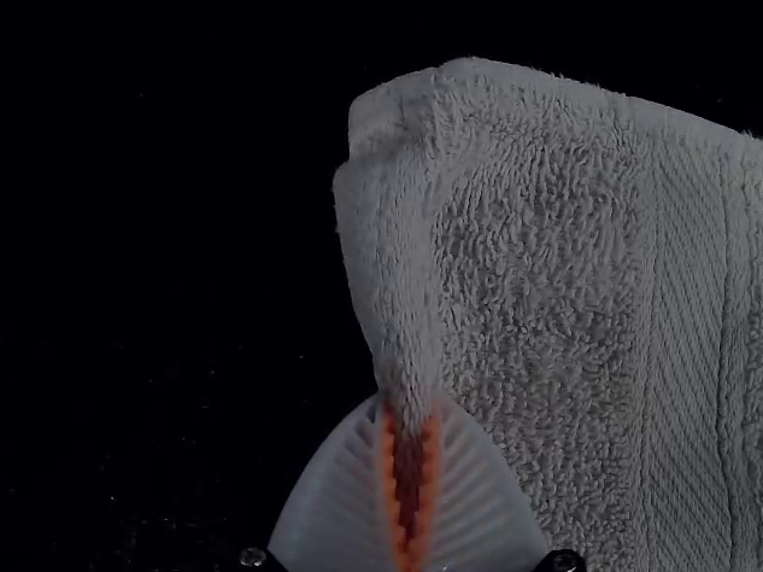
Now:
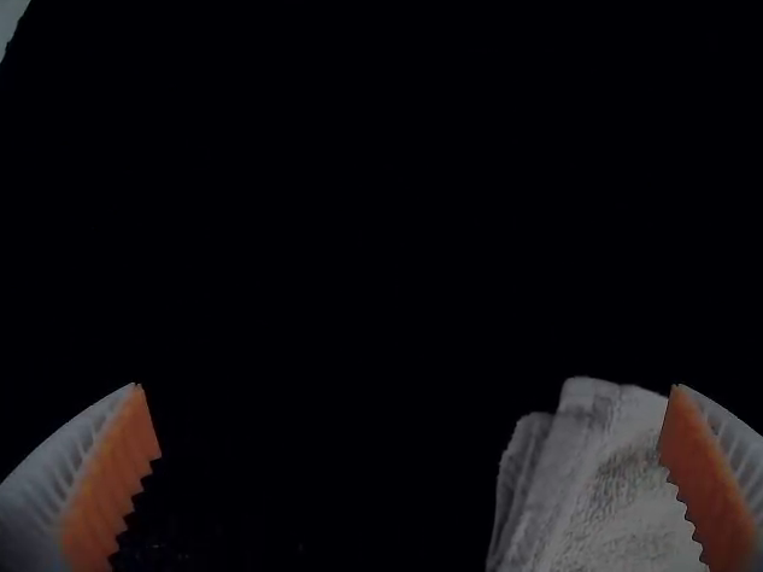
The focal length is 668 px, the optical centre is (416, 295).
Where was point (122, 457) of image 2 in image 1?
on the gripper
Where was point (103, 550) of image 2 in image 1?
on the gripper
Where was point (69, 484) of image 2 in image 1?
on the gripper
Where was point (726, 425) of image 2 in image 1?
on the gripper
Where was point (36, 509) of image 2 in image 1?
on the gripper
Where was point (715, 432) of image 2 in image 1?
on the gripper
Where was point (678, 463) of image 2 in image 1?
on the gripper
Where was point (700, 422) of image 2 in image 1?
on the gripper
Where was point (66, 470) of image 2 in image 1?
on the gripper
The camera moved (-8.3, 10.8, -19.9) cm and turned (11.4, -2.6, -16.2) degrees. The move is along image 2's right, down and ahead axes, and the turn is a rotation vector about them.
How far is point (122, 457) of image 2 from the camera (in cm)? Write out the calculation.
In image 1: it moves with the camera, so can't triangulate
Estimated depth ≈ 10.7 cm
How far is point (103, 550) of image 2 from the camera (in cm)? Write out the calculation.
In image 1: it moves with the camera, so can't triangulate
Estimated depth ≈ 9.4 cm
